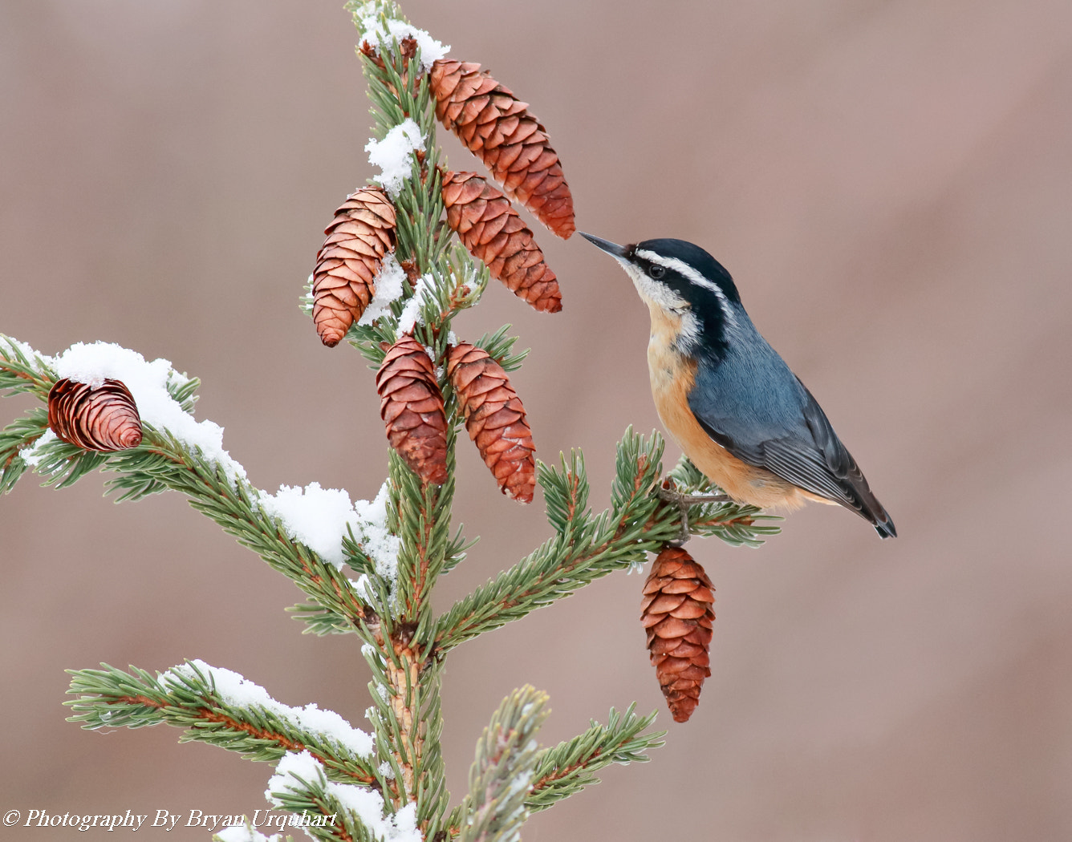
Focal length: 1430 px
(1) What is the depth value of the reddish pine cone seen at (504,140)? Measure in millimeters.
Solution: ~365 millimeters
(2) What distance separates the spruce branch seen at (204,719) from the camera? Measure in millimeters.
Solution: ~343 millimeters
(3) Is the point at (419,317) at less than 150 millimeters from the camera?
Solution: No
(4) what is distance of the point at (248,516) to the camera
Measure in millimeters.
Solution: ~369 millimeters
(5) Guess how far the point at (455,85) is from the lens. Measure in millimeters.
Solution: ~370 millimeters
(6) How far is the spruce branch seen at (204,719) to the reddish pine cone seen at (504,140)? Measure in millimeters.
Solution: ~162 millimeters
